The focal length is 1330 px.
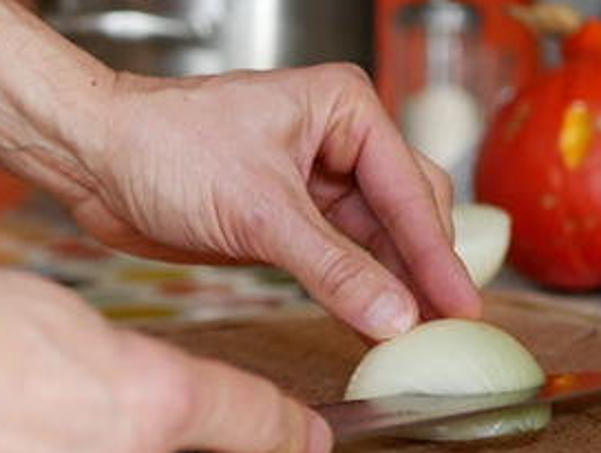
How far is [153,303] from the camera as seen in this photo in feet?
2.83

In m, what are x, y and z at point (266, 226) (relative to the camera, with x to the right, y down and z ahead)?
(-0.02, 0.00, 0.66)

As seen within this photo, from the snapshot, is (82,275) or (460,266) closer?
(460,266)

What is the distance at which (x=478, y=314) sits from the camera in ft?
2.25

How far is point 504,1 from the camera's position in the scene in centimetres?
231

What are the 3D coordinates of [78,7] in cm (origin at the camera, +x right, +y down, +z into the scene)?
(-17, -17, 101)

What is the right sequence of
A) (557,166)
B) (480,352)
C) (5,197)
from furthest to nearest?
1. (5,197)
2. (557,166)
3. (480,352)

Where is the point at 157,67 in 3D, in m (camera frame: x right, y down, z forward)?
(-0.11, -0.12, 1.02)

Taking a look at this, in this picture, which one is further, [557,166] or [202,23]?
[202,23]

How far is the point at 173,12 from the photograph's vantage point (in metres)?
1.00

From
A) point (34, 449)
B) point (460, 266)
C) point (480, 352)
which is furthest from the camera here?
point (460, 266)

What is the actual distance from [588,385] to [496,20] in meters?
1.69

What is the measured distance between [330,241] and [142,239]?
176 millimetres

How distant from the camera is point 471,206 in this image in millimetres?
851

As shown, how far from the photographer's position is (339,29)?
3.44 ft

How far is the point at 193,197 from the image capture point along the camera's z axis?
696mm

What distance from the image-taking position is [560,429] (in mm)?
545

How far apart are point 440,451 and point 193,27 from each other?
0.56 m

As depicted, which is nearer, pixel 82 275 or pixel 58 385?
pixel 58 385

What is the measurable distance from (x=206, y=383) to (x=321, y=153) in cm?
36

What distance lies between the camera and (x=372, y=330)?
2.00 feet

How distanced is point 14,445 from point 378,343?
10.5 inches

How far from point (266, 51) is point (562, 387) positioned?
1.72 ft
